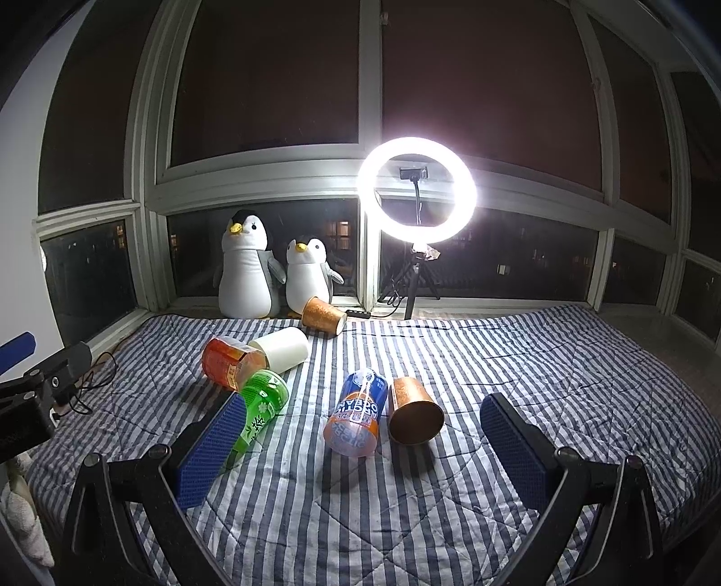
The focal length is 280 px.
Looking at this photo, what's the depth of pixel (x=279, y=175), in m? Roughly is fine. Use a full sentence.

The distance between the lens and pixel (x=279, y=175) is 0.65 m.

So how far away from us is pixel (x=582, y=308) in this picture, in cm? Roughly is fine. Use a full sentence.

In this image, the depth of pixel (x=582, y=308) is roughly 66 cm.

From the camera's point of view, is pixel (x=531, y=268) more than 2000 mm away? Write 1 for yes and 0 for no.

0

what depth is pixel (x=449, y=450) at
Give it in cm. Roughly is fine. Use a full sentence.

Pixel (x=449, y=450) lies at roughly 33 cm from the camera.

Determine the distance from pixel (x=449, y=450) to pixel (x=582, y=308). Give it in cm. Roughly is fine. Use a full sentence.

A string stretched from pixel (x=449, y=450) to pixel (x=582, y=308) would measure 69 cm.

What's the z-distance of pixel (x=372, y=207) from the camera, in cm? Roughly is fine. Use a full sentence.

Pixel (x=372, y=207) lies at roughly 62 cm from the camera.

